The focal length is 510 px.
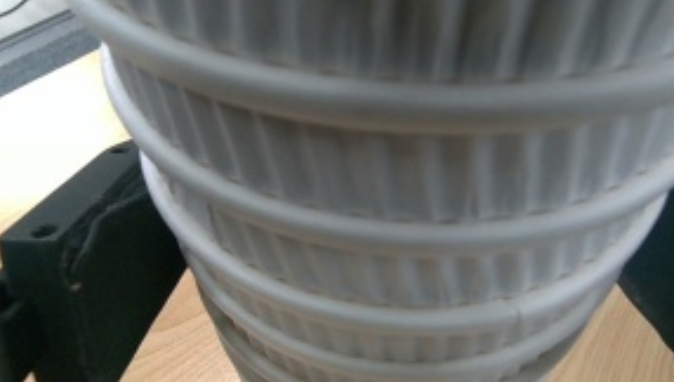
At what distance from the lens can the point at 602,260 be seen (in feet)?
0.177

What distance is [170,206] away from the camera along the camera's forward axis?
2.32 inches

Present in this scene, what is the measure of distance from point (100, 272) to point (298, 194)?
0.145 feet

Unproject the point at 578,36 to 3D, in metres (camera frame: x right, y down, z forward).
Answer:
(0.016, -0.010, 0.033)

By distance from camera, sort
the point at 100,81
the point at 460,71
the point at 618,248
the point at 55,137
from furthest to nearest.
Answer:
the point at 100,81 > the point at 55,137 > the point at 618,248 > the point at 460,71

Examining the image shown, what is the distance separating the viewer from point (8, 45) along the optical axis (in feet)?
5.228

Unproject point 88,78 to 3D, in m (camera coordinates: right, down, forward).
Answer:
(-0.207, -0.094, 0.430)

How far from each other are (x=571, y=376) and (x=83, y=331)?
9.81 inches

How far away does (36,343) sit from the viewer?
71 mm

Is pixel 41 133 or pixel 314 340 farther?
pixel 41 133

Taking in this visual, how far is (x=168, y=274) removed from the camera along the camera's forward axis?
0.089 metres

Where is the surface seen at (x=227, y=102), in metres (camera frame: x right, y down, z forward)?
(-0.008, -0.007, 0.038)

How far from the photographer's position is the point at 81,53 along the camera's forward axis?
1590 mm

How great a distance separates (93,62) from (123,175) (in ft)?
1.378

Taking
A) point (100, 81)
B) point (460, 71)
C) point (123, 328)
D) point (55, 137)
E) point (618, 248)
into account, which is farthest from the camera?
point (100, 81)

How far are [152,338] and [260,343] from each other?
0.763ft

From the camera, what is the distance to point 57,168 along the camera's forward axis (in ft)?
1.187

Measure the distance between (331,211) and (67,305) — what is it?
46 millimetres

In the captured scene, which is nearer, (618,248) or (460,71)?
(460,71)

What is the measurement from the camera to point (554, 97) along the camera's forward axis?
3.4 cm

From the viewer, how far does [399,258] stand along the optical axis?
4.5 cm

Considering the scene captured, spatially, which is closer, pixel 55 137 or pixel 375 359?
pixel 375 359

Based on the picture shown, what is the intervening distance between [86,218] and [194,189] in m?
0.033
